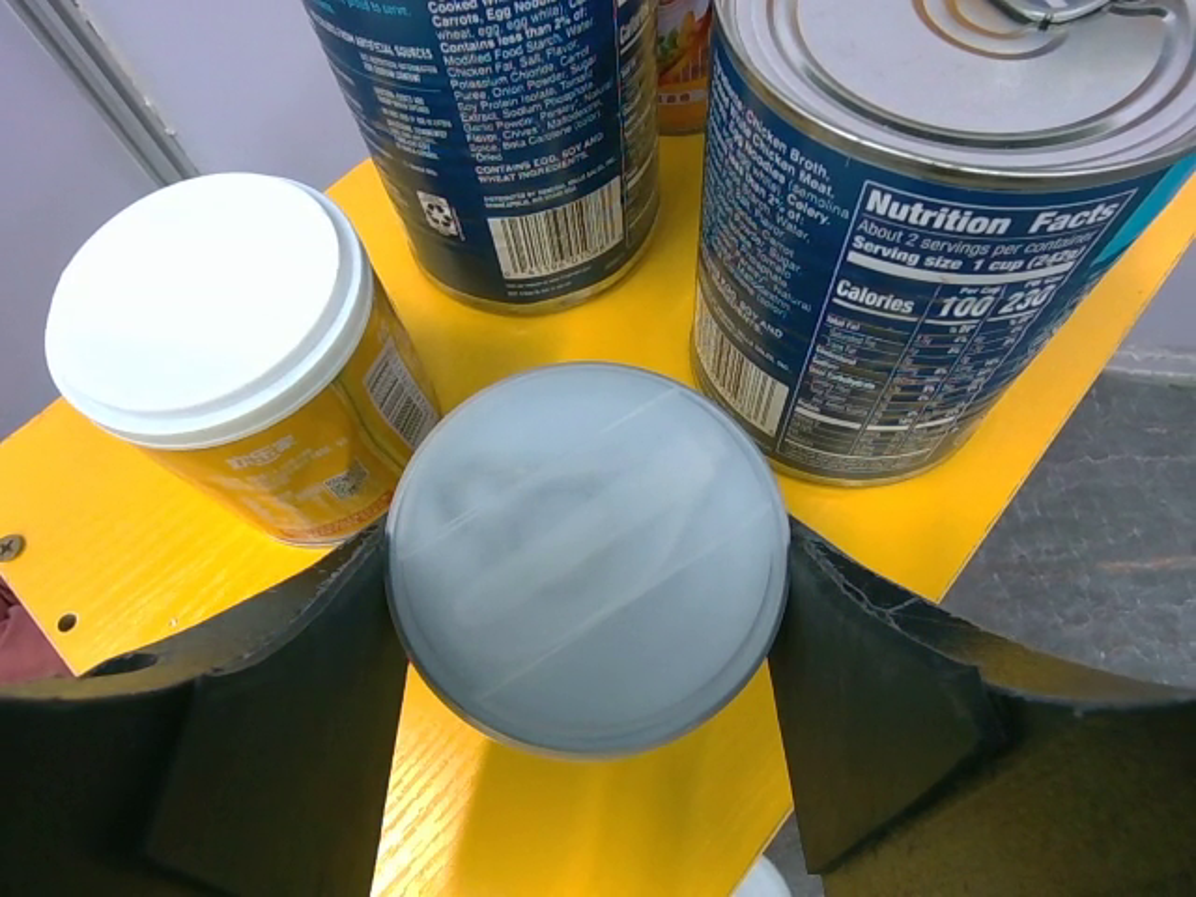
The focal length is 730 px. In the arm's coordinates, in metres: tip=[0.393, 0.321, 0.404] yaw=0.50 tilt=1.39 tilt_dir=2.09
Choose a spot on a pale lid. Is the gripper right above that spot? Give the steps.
Pale lid: pixel (587, 531)
Spot straight below the gripper: (588, 533)
Error right in the image ≈ 0.002 m
Error up in the image ≈ -0.010 m
Image right, in the arm's axes = (cos(yaw), sin(yaw)) = (cos(0.50), sin(0.50)) = (0.878, 0.479)
Image up, in the arm's axes = (-sin(yaw), cos(yaw)) = (-0.479, 0.878)
Move = error right × image right + error up × image up = 0.002 × (0.878, 0.479) + (-0.010) × (-0.479, 0.878) = (0.007, -0.008) m
Goal = tip + move = (0.393, 0.321) + (0.007, -0.008) = (0.400, 0.313) m
Distance to move = √(0.007² + (-0.008)²) = 0.011 m
Lined up (within 0.02 m)? 0.011 < 0.02, so yes
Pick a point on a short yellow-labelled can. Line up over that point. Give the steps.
Short yellow-labelled can: pixel (227, 331)
Spot straight below the gripper: (588, 533)
Error right in the image ≈ -0.068 m
Error up in the image ≈ 0.032 m
Image right, in the arm's axes = (cos(yaw), sin(yaw)) = (cos(0.50), sin(0.50)) = (0.878, 0.479)
Image up, in the arm's axes = (-sin(yaw), cos(yaw)) = (-0.479, 0.878)
Move = error right × image right + error up × image up = -0.068 × (0.878, 0.479) + 0.032 × (-0.479, 0.878) = (-0.075, -0.004) m
Goal = tip + move = (0.393, 0.321) + (-0.075, -0.004) = (0.318, 0.317) m
Distance to move = √((-0.075)² + (-0.004)²) = 0.075 m
Lined up before the move (within 0.02 m)? 0.075 ≥ 0.02, so no
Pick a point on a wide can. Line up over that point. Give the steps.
Wide can: pixel (931, 169)
Spot straight below the gripper: (588, 533)
Error right in the image ≈ 0.053 m
Error up in the image ≈ 0.026 m
Image right, in the arm's axes = (cos(yaw), sin(yaw)) = (cos(0.50), sin(0.50)) = (0.878, 0.479)
Image up, in the arm's axes = (-sin(yaw), cos(yaw)) = (-0.479, 0.878)
Move = error right × image right + error up × image up = 0.053 × (0.878, 0.479) + 0.026 × (-0.479, 0.878) = (0.034, 0.048) m
Goal = tip + move = (0.393, 0.321) + (0.034, 0.048) = (0.427, 0.369) m
Distance to move = √(0.034² + 0.048²) = 0.059 m
Lined up before the move (within 0.02 m)? 0.059 ≥ 0.02, so no
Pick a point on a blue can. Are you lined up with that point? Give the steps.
Blue can: pixel (505, 113)
Spot straight below the gripper: (588, 533)
Error right in the image ≈ -0.016 m
Error up in the image ≈ 0.086 m
Image right, in the arm's axes = (cos(yaw), sin(yaw)) = (cos(0.50), sin(0.50)) = (0.878, 0.479)
Image up, in the arm's axes = (-sin(yaw), cos(yaw)) = (-0.479, 0.878)
Move = error right × image right + error up × image up = -0.016 × (0.878, 0.479) + 0.086 × (-0.479, 0.878) = (-0.055, 0.068) m
Goal = tip + move = (0.393, 0.321) + (-0.055, 0.068) = (0.338, 0.389) m
Distance to move = √((-0.055)² + 0.068²) = 0.087 m
Lined up (within 0.02 m)? 0.087 ≥ 0.02, so no
